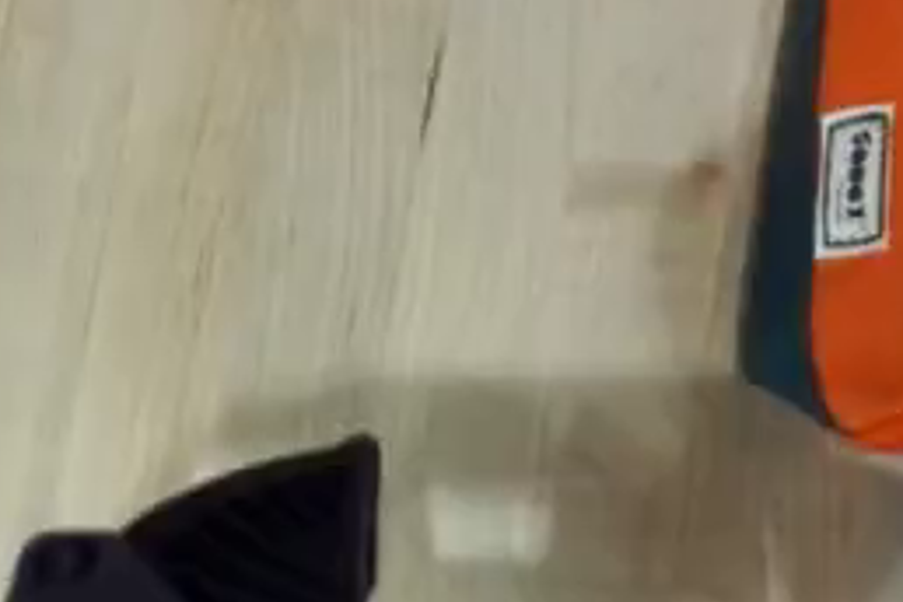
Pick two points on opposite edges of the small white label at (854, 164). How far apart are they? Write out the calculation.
Physical size ~ 3.7 cm
Edges: (854, 110), (854, 253)
Size in the image = 253 - 110 = 143 px
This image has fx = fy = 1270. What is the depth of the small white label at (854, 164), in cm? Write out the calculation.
Depth = focal length * physical size / size in the image = 1270 * 3.7 / 143 = 32.9 cm
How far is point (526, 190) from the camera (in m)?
0.37
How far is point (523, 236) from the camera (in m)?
0.37
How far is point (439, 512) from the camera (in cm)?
36.8
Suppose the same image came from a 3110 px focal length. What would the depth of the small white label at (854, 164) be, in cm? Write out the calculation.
Depth = focal length * physical size / size in the image = 3110 * 3.7 / 143 = 80.5 cm
